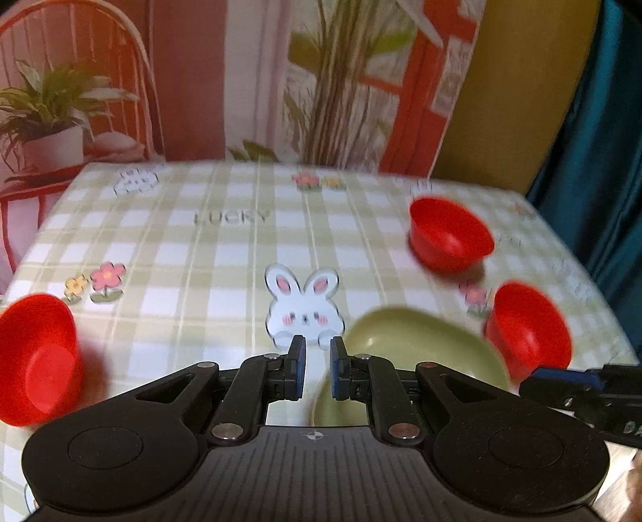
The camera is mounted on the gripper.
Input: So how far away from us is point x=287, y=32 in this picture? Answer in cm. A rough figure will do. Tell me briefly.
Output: The camera is separated from point x=287, y=32 by 32 cm.
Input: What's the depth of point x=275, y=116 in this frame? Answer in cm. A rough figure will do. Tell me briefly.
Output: Seen from the camera, point x=275, y=116 lies at a depth of 43 cm.
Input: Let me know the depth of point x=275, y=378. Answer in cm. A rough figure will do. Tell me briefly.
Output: Seen from the camera, point x=275, y=378 lies at a depth of 9 cm.
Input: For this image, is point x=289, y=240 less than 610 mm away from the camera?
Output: yes
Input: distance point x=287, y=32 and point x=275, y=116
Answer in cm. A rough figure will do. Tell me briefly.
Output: A string stretched from point x=287, y=32 to point x=275, y=116 would measure 14 cm.
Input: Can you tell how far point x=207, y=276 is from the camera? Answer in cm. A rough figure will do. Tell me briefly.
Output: Point x=207, y=276 sits 29 cm from the camera.
